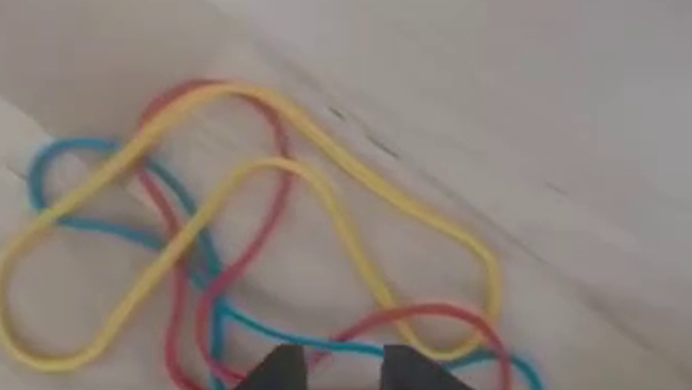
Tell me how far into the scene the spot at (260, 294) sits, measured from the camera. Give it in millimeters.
About 168 mm.

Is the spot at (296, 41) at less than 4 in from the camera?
No.

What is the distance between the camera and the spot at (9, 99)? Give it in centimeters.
About 16.1 cm.

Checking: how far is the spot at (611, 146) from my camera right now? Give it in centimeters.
About 17.1 cm.

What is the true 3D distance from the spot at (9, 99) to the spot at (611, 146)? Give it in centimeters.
About 14.2 cm.

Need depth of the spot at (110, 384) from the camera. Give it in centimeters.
About 16.7 cm.

